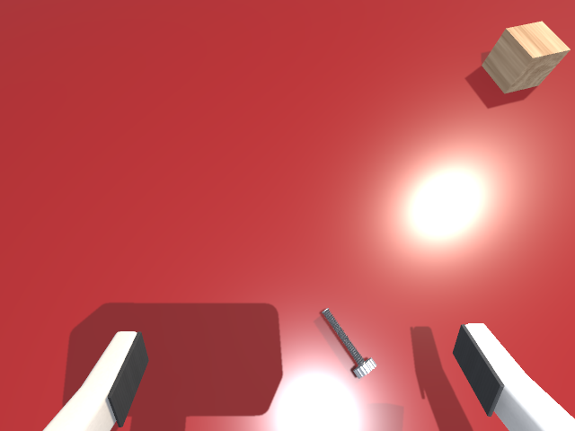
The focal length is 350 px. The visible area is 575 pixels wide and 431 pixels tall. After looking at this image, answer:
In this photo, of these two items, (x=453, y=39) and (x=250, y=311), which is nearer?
(x=250, y=311)

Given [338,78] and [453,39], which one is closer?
[338,78]

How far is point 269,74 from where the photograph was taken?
0.743 ft

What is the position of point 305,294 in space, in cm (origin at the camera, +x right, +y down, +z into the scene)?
(0.8, 3.7, 16.3)

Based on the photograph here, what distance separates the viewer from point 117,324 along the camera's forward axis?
153 millimetres

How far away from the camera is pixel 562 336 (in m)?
0.160

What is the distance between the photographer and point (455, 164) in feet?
0.659

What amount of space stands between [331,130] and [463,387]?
0.147 m

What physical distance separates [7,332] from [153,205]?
82 mm

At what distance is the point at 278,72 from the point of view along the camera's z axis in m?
0.228

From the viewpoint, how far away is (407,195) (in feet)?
0.624

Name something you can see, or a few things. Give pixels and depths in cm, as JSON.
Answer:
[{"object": "block", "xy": [524, 57], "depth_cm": 20.9}, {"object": "bolt", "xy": [351, 347], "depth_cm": 14.7}]

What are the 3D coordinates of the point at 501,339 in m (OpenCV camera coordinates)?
(0.098, 0.057, 0.158)

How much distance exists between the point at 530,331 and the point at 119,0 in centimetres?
33.0

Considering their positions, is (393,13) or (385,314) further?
(393,13)

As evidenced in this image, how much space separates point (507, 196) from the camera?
0.632 ft

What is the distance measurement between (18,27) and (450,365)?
0.331 meters

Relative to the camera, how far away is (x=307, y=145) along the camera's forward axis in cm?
20.2
